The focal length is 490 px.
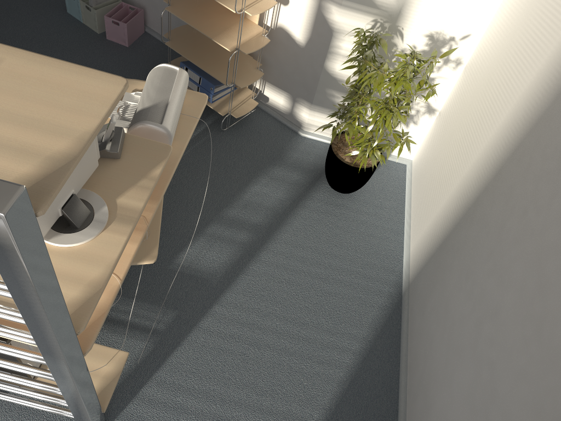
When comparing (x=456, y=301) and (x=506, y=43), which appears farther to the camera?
(x=506, y=43)

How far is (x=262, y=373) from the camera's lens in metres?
2.36

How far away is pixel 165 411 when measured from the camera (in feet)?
7.12

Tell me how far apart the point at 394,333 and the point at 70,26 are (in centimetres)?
326

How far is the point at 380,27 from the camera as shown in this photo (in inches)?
109

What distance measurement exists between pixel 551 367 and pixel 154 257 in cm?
168

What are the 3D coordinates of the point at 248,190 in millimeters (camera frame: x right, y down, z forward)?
(-198, -126, 3055)

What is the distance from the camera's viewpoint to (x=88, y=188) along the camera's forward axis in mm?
1747

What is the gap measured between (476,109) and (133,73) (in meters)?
2.38

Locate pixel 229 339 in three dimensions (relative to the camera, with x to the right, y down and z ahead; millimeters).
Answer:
(-256, 645, 2430)

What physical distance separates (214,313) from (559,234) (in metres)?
1.63

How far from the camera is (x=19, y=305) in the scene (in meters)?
1.14

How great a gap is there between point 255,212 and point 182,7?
1372mm

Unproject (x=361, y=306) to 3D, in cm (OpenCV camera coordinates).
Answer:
(45, 53, 269)

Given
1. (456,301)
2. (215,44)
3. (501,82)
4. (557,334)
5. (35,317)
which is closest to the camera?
(35,317)

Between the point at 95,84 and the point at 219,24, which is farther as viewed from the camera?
the point at 219,24

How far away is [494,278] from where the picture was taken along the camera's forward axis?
184cm

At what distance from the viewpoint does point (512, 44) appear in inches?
88.9

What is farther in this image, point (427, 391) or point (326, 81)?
point (326, 81)

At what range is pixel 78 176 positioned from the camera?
5.31 ft

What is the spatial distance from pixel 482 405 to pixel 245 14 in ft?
8.43

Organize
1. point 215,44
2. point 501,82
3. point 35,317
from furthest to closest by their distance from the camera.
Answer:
point 215,44 → point 501,82 → point 35,317

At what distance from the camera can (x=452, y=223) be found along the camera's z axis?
94.7 inches
